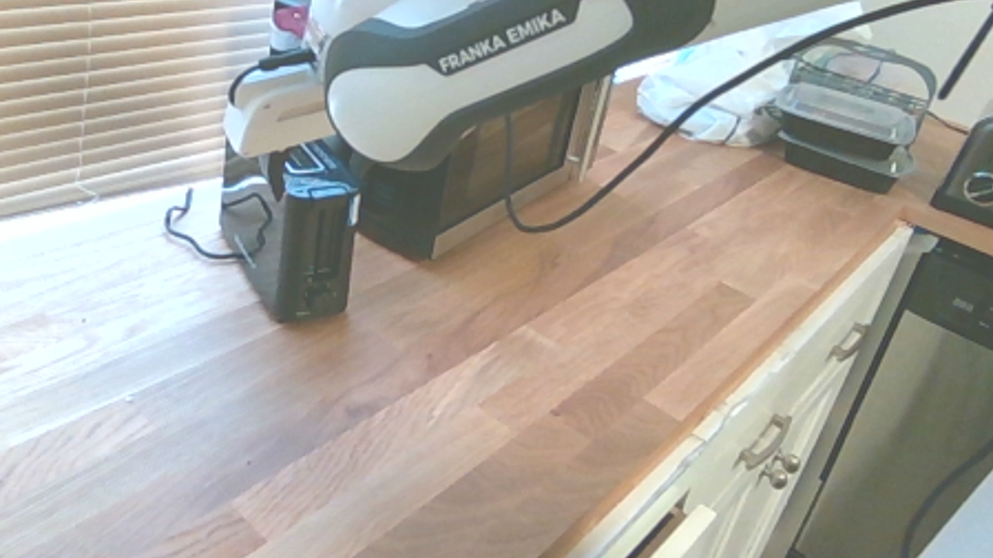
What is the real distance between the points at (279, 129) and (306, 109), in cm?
2.6
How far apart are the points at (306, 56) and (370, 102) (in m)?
0.166
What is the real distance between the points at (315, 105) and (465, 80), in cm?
24.2
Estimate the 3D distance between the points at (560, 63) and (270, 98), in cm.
28.0
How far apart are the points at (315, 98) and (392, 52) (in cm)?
19.8
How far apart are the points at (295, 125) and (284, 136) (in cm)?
1.4
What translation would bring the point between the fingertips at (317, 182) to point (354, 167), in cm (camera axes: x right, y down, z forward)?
3.5, -1.5, 1.3
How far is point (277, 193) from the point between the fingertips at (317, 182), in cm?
5.3
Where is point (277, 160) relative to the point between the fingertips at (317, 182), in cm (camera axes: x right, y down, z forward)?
-2.5, -2.0, -8.7
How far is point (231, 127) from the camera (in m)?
0.698
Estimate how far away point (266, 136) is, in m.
0.703
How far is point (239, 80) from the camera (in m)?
0.656
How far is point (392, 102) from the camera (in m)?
0.516
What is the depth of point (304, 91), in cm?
68.0
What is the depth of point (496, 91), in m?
0.483
